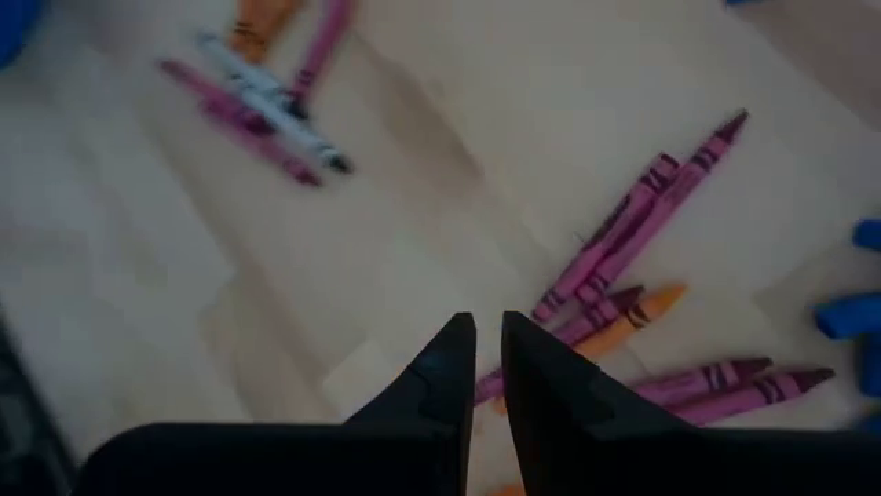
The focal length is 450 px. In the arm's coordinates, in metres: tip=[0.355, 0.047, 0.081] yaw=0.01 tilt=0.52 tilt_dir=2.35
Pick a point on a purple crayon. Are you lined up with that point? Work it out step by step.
Purple crayon: pixel (603, 312)
Where the gripper would land: (545, 295)
Gap right in the picture: about 0.023 m
Gap up in the picture: about -0.005 m
Picture right, in the arm's axes = (cos(yaw), sin(yaw)) = (cos(0.01), sin(0.01)) = (1.000, 0.010)
Picture up, in the arm's axes = (-sin(yaw), cos(yaw)) = (-0.010, 1.000)
Move = gap right * picture right + gap up * picture up = 0.023 * (1.000, 0.010) + (-0.005) * (-0.010, 1.000) = (0.023, -0.005) m
Target = tip + move = (0.355, 0.047) + (0.023, -0.005) = (0.378, 0.042) m
Length of the move = sqrt(0.023^2 + (-0.005)^2) = 0.024 m
Lined up (within 0.02 m)? 0.024 >= 0.02, so no
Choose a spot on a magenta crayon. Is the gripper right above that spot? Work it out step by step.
Magenta crayon: pixel (653, 183)
Where the gripper would land: (545, 295)
Gap right in the picture: about 0.041 m
Gap up in the picture: about 0.046 m
Picture right, in the arm's axes = (cos(yaw), sin(yaw)) = (cos(0.01), sin(0.01)) = (1.000, 0.010)
Picture up, in the arm's axes = (-sin(yaw), cos(yaw)) = (-0.010, 1.000)
Move = gap right * picture right + gap up * picture up = 0.041 * (1.000, 0.010) + 0.046 * (-0.010, 1.000) = (0.041, 0.046) m
Target = tip + move = (0.355, 0.047) + (0.041, 0.046) = (0.396, 0.093) m
Length of the move = sqrt(0.041^2 + 0.046^2) = 0.062 m
Lined up (within 0.02 m)? 0.062 >= 0.02, so no
